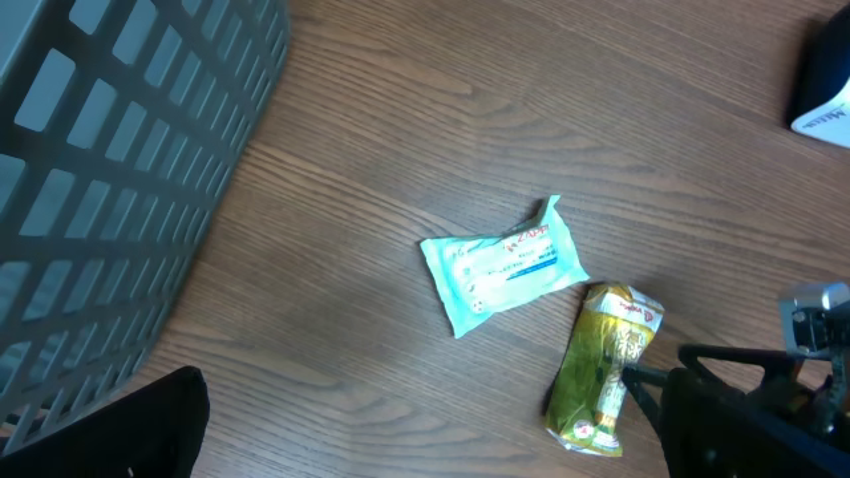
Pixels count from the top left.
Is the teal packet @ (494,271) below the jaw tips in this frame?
No.
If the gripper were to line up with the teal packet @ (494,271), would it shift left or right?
I'm going with right.
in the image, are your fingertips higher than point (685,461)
Yes.
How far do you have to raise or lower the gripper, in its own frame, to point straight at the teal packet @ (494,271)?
Move 4.1 inches down.
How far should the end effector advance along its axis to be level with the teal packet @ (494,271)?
Around 9.2 inches forward.
